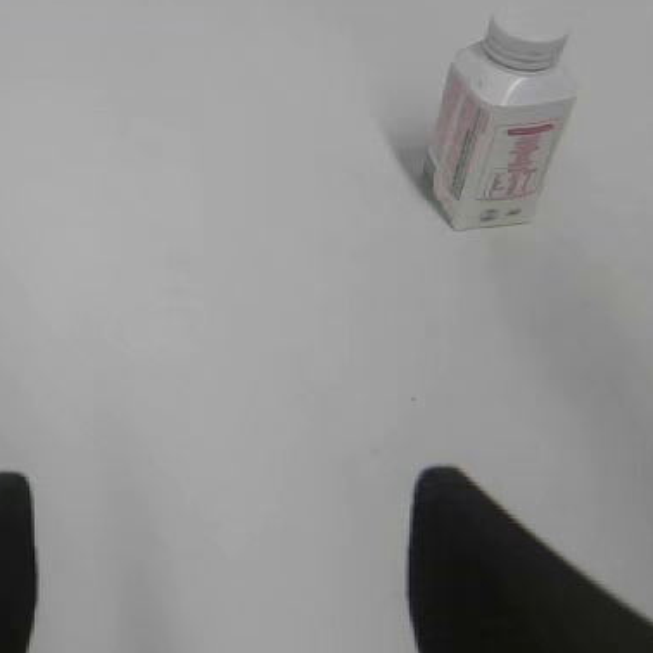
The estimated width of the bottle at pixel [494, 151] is 62 mm.
